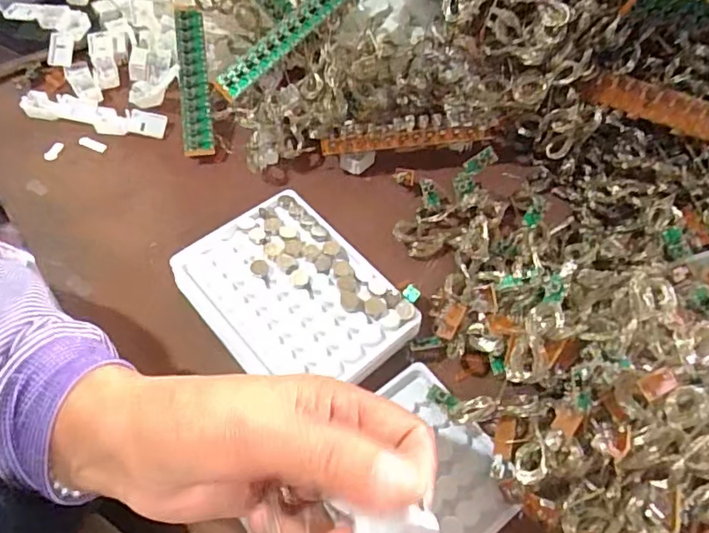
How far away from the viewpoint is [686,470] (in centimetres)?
24.5

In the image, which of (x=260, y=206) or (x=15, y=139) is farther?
(x=15, y=139)

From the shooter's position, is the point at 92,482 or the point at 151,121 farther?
the point at 151,121

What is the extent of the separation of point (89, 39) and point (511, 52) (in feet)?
1.18

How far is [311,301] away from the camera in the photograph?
324 mm

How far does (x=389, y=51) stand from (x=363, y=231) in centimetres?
13.9

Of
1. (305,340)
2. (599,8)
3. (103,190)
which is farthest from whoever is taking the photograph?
(103,190)

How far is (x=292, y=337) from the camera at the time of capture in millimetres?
311

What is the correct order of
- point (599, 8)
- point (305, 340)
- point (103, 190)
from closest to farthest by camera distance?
point (305, 340)
point (599, 8)
point (103, 190)

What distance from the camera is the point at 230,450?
0.20 metres

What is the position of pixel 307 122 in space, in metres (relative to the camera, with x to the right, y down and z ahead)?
(-0.035, -0.108, 0.403)

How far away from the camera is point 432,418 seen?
0.31 metres

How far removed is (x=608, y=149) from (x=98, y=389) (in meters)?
0.36

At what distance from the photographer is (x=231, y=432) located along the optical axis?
19.7cm

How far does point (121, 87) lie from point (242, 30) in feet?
0.37

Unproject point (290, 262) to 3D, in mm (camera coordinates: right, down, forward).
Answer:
(-40, -2, 334)

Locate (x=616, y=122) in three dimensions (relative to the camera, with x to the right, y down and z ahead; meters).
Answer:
(0.190, -0.105, 0.387)

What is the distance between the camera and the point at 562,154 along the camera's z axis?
1.269ft

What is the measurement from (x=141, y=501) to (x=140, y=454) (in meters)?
0.03

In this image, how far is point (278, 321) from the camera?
0.32 metres

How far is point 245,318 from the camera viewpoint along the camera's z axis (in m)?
0.32

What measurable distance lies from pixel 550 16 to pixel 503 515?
31.2 cm

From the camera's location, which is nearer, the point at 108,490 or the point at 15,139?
the point at 108,490
